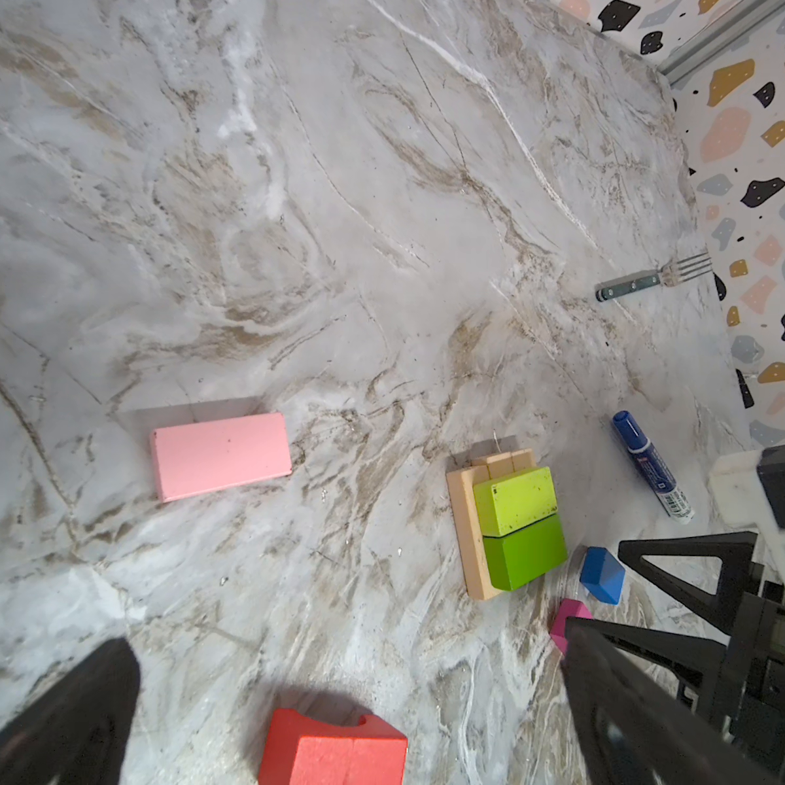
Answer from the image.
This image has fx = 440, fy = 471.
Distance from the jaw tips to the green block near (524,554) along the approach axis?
5.7 in
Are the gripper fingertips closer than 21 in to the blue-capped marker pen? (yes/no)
Yes
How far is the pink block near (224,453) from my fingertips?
5.0 in
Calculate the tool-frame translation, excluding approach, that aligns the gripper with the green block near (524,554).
Right 4.3 in; down 4.3 in
